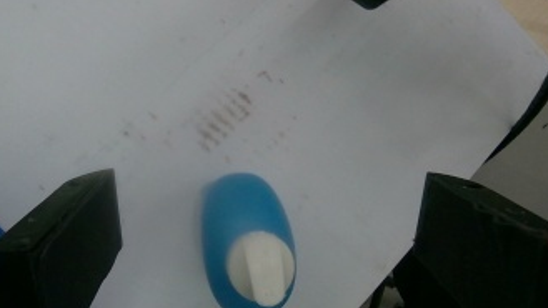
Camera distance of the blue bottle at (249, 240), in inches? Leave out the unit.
7

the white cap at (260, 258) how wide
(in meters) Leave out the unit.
0.03

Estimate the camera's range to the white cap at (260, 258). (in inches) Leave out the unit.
7

